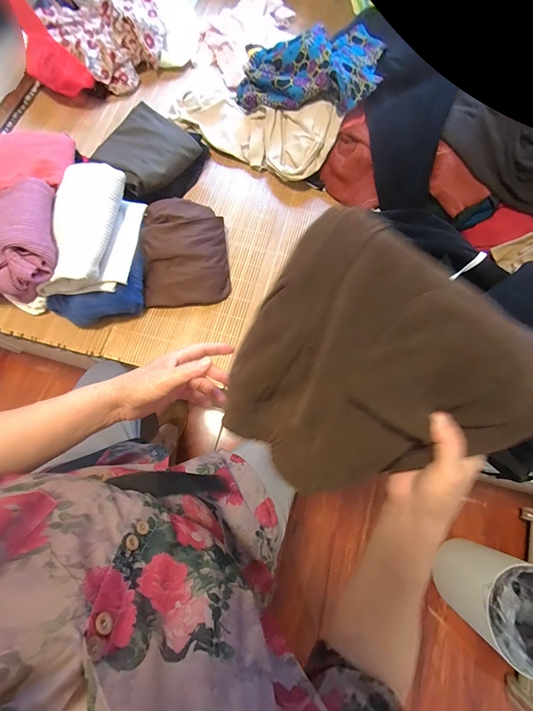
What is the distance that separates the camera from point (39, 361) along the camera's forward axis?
1174 mm

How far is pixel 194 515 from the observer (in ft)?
1.260

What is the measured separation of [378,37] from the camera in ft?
2.735

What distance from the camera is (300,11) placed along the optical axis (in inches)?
39.46

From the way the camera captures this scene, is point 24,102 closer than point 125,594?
No

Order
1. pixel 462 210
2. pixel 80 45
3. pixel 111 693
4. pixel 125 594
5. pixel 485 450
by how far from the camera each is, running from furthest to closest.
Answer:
pixel 80 45 > pixel 462 210 > pixel 485 450 > pixel 125 594 > pixel 111 693

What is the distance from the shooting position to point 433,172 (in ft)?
2.298

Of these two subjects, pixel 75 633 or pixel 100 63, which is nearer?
pixel 75 633

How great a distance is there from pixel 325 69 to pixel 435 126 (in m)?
0.288

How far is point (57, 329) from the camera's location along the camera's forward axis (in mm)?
712

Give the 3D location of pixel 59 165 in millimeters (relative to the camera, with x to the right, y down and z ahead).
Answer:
(-467, -429, 689)

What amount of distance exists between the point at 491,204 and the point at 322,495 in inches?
35.30

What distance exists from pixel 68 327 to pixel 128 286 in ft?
0.631

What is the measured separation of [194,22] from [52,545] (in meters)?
1.362

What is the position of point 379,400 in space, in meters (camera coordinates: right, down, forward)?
(0.096, 0.038, 0.259)

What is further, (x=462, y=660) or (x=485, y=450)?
(x=462, y=660)

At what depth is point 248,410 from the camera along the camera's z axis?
0.982ft

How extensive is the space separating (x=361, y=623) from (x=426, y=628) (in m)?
0.896

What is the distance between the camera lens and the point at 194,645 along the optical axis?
0.218m

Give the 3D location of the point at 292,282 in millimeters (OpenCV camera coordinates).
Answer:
(23, -67, 279)

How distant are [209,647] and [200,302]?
2.028 ft

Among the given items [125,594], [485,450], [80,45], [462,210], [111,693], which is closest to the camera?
[111,693]

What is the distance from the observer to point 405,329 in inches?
9.71
